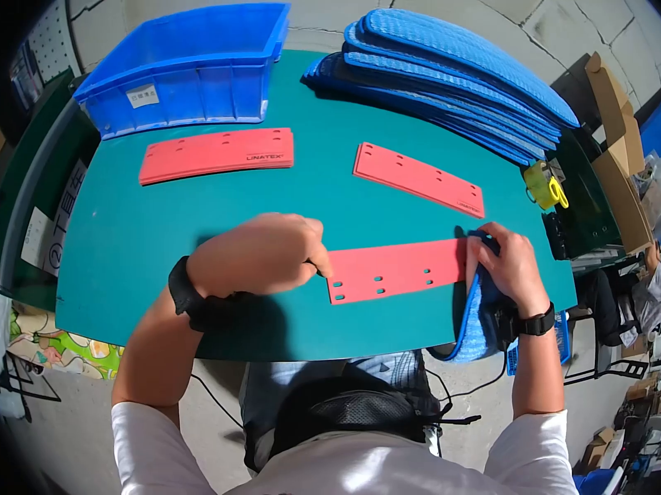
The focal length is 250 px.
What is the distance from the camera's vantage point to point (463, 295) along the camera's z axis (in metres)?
0.311

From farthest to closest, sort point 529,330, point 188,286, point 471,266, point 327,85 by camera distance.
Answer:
point 327,85, point 471,266, point 529,330, point 188,286

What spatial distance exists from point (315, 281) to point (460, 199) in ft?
0.849

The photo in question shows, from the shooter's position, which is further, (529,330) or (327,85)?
(327,85)

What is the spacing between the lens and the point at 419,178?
35.5 cm

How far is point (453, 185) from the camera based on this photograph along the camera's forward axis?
0.366 meters

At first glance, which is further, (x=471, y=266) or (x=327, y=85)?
(x=327, y=85)

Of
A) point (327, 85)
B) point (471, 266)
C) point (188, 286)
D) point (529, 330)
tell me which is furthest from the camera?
point (327, 85)

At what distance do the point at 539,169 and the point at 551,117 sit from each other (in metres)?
0.128

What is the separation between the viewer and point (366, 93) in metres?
0.361

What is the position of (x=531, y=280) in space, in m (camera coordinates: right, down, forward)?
(0.231, 0.039, 0.224)

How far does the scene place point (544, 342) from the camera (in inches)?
8.08

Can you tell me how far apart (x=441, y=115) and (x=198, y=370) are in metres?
1.147

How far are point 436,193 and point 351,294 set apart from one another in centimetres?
20.1

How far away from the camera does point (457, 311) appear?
1.003ft

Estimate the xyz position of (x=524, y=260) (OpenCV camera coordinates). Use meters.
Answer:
(0.223, 0.015, 0.232)

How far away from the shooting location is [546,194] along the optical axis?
39.8cm

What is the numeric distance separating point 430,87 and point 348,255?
1.019 feet

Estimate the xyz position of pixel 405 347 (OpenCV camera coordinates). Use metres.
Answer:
(0.093, 0.126, 0.291)

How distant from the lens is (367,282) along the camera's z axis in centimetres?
29.6

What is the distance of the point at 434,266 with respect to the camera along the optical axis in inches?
12.63

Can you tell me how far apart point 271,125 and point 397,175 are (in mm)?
206
